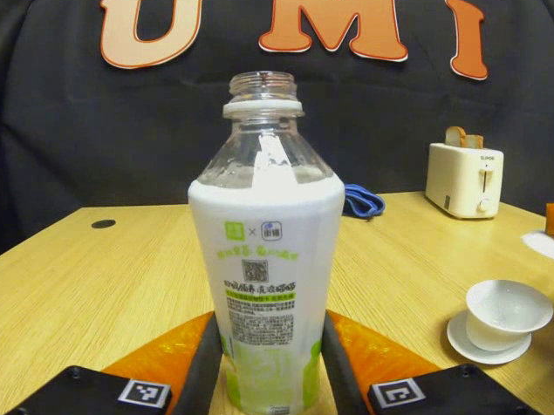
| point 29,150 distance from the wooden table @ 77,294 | 21.0 inches |
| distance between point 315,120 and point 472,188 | 14.8 inches |
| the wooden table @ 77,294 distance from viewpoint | 9.8 inches |
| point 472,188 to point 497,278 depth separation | 7.7 inches |
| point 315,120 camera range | 23.1 inches |
